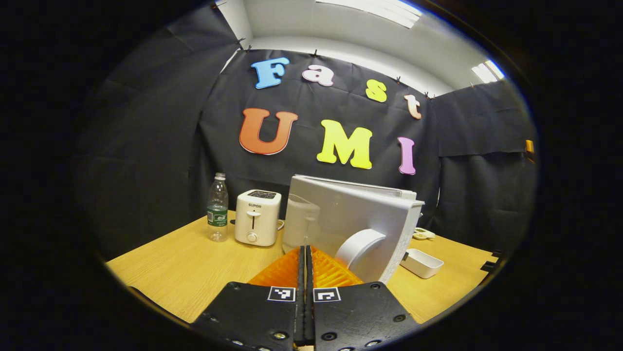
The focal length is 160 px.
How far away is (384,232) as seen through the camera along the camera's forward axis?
4.61 inches

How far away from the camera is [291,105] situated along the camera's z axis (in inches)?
31.46

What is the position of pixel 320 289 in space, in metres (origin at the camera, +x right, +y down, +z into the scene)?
(0.006, 0.070, 0.065)

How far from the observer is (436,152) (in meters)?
0.933

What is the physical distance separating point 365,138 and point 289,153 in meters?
0.476

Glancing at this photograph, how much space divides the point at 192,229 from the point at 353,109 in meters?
1.050

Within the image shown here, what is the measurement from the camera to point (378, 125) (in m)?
0.894

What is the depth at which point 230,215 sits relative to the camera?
54.8cm

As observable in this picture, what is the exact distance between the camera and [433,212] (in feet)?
3.017

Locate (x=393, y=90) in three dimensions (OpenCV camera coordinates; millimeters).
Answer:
(670, -796, 916)

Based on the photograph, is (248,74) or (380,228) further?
(248,74)

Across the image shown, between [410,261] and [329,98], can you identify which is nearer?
[410,261]

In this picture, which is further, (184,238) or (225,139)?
(225,139)

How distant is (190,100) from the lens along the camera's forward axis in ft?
1.641

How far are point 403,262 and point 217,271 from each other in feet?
1.531

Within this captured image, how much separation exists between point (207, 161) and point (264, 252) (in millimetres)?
596

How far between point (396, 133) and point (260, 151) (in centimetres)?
88.4

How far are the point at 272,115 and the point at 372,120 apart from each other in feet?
2.051

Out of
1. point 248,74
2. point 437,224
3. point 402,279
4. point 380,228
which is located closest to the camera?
point 380,228

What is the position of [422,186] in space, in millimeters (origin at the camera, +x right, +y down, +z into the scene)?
(815, 64, 904)

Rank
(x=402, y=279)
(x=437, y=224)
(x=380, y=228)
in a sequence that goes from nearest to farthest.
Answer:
(x=380, y=228)
(x=402, y=279)
(x=437, y=224)

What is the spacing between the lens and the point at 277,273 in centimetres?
9.0

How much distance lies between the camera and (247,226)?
368 mm
